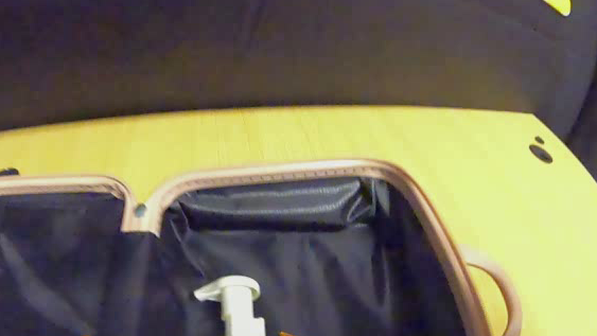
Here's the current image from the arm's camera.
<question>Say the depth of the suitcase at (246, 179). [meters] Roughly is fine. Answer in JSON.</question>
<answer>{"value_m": 0.29}</answer>
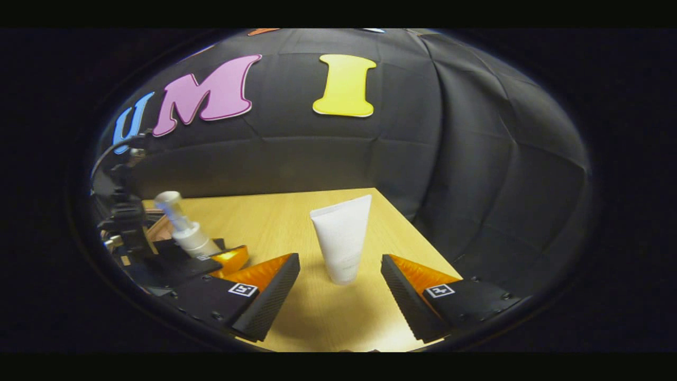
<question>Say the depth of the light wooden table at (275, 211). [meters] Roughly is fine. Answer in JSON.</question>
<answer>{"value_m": 0.40}</answer>
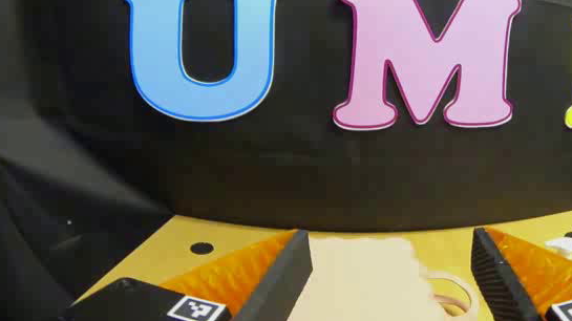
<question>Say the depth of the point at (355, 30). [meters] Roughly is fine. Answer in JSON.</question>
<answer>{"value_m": 0.55}</answer>
